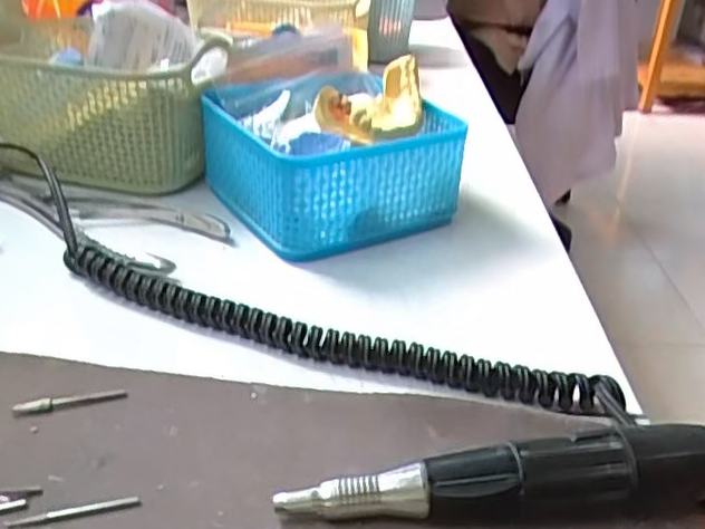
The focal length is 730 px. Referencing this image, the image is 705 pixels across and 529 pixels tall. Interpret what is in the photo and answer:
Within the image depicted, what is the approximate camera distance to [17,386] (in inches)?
12.15

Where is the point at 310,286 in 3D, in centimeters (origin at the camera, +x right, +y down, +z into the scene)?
(-2.3, 1.2, 40.9)

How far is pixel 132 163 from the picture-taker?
46.4cm

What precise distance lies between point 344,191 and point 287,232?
1.53 inches

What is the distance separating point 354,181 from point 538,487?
209 mm

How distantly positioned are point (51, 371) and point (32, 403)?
0.069 feet

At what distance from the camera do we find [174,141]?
462 millimetres

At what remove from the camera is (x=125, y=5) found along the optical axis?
1.723ft

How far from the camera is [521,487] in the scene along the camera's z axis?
24.7 centimetres

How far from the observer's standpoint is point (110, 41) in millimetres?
551

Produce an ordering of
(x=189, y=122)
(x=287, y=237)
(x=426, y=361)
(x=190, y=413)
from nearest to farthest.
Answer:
1. (x=190, y=413)
2. (x=426, y=361)
3. (x=287, y=237)
4. (x=189, y=122)

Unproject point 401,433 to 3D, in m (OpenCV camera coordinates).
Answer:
(0.019, 0.067, 0.292)

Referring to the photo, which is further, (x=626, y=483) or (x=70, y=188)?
(x=70, y=188)

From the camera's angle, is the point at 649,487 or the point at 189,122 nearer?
the point at 649,487

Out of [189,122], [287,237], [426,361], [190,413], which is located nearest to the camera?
[190,413]

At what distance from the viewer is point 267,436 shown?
29.3cm

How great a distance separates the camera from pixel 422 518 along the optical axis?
252mm

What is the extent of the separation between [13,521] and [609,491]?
0.20m

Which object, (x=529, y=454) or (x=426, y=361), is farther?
(x=426, y=361)

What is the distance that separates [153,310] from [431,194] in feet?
0.59

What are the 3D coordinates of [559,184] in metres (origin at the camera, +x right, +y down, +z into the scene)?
(0.553, -0.213, 1.960)

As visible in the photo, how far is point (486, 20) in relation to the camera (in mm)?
1640
